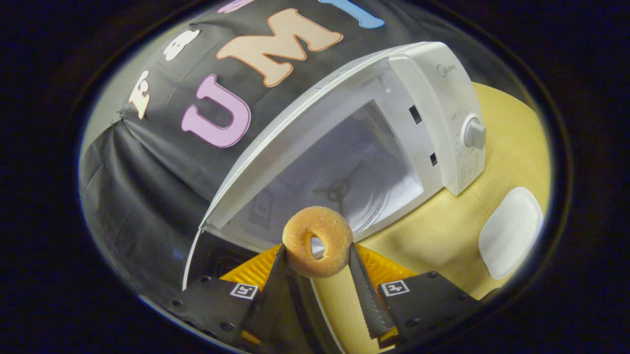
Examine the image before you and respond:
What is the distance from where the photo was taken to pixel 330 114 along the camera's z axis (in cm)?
11.9

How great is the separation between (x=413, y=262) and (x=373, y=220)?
0.362ft

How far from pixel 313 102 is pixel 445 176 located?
0.22 metres

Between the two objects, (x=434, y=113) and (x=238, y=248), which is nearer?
(x=434, y=113)

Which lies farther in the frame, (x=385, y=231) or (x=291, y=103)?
(x=291, y=103)

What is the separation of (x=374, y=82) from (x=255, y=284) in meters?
0.19

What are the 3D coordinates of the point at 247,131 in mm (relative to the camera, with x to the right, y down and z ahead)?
(-251, -213, 517)

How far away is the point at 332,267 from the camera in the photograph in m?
0.11

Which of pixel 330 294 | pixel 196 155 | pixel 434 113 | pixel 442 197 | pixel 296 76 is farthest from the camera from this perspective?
pixel 196 155

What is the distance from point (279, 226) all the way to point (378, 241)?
20.4 centimetres

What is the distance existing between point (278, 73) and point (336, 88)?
450 mm

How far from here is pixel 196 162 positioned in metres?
0.56

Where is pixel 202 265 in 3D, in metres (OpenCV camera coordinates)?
(-0.144, 0.121, 0.133)

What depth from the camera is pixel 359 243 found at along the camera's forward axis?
279 millimetres

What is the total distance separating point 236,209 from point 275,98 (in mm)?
453

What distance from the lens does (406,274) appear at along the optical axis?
0.239 feet

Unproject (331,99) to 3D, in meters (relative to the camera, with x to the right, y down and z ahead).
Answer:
(0.013, -0.075, 0.111)

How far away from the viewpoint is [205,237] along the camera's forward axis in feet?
0.56

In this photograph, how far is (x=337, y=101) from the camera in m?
0.11

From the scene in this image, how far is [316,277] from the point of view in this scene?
11.2cm

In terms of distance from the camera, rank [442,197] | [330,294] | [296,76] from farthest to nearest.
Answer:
[296,76] > [330,294] > [442,197]

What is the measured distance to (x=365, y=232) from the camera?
0.25 meters

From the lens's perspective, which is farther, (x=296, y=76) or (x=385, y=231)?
(x=296, y=76)
